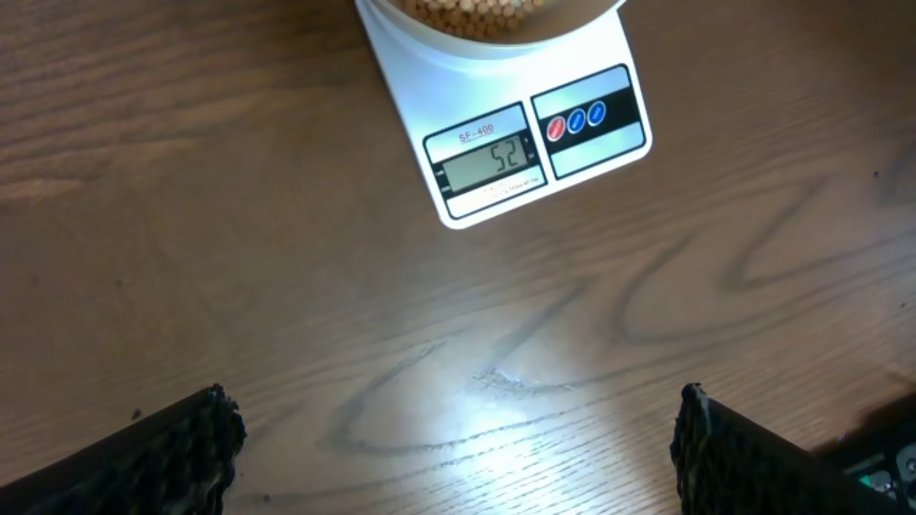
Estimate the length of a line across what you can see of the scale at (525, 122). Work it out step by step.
Actual size ≈ 14.9 cm
Edge pixels: (403, 117), (623, 31)
Size in the image = √((623 − 403)² + (117 − 31)²) = 236 px
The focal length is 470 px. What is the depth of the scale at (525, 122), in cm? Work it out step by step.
Distance from the camera = focal length × actual size / size in the image = 470 × 14.9 / 236 = 29.7 cm
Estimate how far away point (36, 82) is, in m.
0.275
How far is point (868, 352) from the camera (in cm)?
35.6
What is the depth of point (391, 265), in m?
0.308
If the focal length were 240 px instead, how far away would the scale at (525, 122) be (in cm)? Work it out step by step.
Distance from the camera = focal length × actual size / size in the image = 240 × 14.9 / 236 = 15.2 cm
